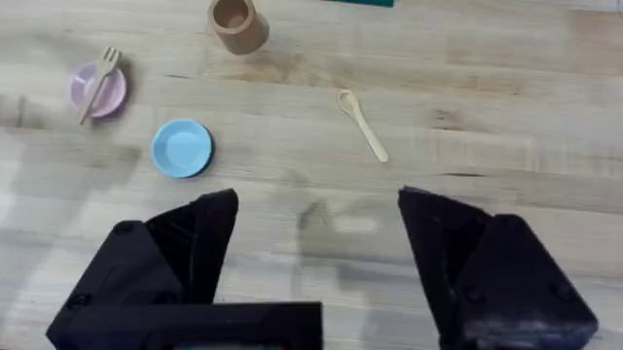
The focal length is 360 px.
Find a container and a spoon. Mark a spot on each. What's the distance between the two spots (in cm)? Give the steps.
Container: pixel (237, 23), depth: about 47.0 cm
Spoon: pixel (363, 123), depth: about 46.9 cm
Gap in the image plane: about 21.3 cm
Depth gap = 47.0 - 46.9 = 0.1 cm
Straight-line distance = sqrt(gap in the image plane^2 + depth gap^2) = sqrt(21.3^2 + 0.1^2) = 21.3 cm
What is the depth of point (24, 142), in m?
0.487
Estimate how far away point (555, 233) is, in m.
0.448
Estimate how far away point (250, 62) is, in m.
0.491
